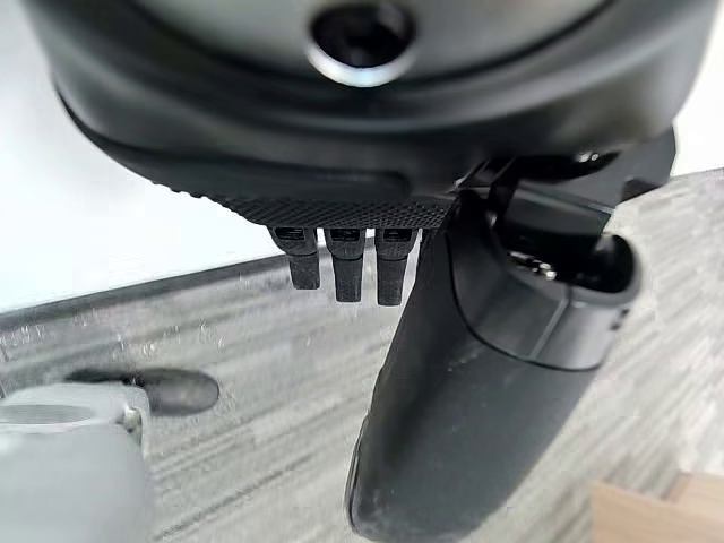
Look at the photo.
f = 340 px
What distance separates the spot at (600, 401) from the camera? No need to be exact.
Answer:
Close to 40 in.
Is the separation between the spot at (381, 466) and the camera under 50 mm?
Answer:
no
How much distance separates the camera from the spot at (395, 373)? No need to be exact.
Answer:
The depth is 3 in.
